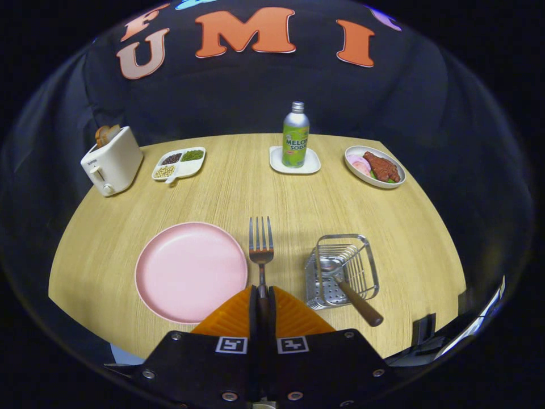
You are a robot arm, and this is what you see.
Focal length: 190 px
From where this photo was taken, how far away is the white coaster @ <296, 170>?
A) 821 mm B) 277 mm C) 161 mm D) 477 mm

D)

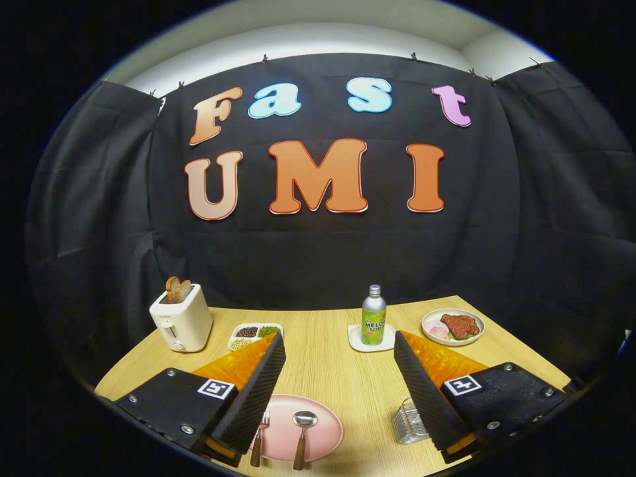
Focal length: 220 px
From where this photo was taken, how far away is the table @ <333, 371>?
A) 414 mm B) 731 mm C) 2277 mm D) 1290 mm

A)

